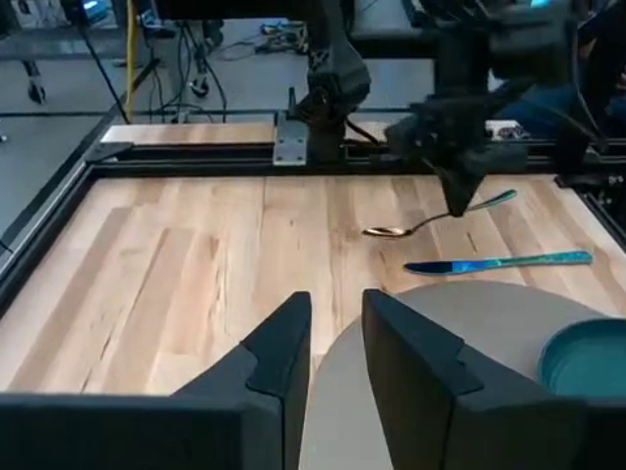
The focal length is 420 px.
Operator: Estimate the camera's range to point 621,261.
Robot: 51.4 cm
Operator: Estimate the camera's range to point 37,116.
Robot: 272.8 cm
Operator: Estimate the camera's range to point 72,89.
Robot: 306.3 cm
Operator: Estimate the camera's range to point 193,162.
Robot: 66.5 cm
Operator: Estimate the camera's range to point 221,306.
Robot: 46.0 cm
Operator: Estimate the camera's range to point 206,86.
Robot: 294.7 cm
